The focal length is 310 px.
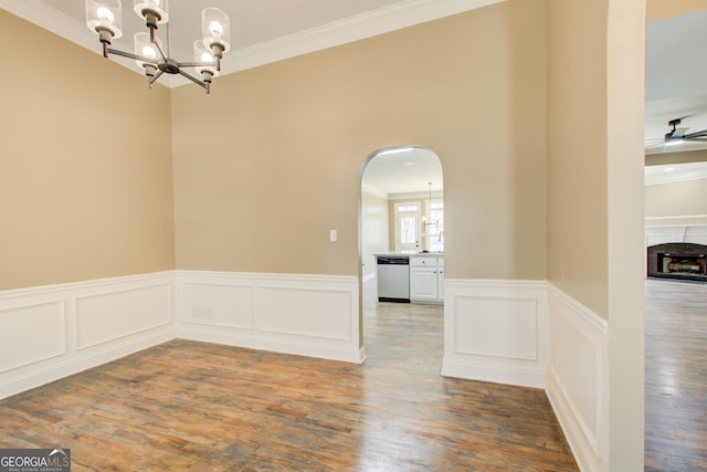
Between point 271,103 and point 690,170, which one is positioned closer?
point 271,103

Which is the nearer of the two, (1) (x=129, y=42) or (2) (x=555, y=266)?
(2) (x=555, y=266)

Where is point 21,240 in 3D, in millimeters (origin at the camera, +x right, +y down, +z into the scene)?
(-2891, 38, 2668)

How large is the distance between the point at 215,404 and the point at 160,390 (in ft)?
2.00

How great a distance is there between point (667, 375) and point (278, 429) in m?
3.51

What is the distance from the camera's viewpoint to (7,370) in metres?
2.58

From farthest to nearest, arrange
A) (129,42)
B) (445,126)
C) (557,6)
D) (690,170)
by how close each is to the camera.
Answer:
(690,170)
(129,42)
(445,126)
(557,6)

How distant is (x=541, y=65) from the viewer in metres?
2.51

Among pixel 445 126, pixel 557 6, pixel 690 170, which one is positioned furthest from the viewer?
pixel 690 170

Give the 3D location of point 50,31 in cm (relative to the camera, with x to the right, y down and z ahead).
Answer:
(-281, -189, 284)

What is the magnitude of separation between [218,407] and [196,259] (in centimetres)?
213

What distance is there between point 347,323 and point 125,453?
1913 millimetres

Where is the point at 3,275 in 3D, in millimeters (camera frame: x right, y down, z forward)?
(-2931, 333, 2568)

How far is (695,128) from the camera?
5.52 metres

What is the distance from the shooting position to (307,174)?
3.33m

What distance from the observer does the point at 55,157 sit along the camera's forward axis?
2908 mm

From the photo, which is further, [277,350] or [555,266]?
[277,350]

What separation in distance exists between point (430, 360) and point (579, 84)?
261 cm

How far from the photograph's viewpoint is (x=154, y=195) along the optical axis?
3.80 meters

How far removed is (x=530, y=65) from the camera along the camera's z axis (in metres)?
2.54

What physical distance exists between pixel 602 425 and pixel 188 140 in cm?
461

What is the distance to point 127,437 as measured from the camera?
6.56 feet

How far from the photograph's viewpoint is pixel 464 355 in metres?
2.78
